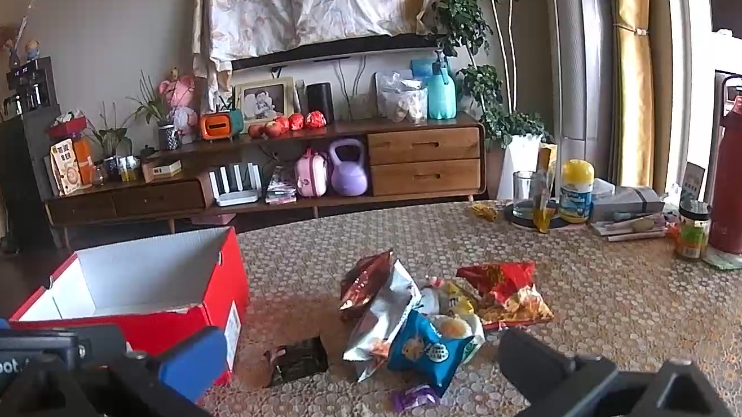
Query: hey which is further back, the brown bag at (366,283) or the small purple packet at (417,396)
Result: the brown bag
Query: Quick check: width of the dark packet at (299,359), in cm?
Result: approximately 3.9 centimeters
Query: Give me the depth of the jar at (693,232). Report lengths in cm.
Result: approximately 51.9 centimeters
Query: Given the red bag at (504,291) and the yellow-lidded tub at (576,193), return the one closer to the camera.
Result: the red bag
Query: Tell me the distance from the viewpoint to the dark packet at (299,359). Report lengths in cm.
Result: approximately 41.8 centimeters
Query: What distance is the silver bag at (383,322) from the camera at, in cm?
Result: approximately 42.9 centimeters
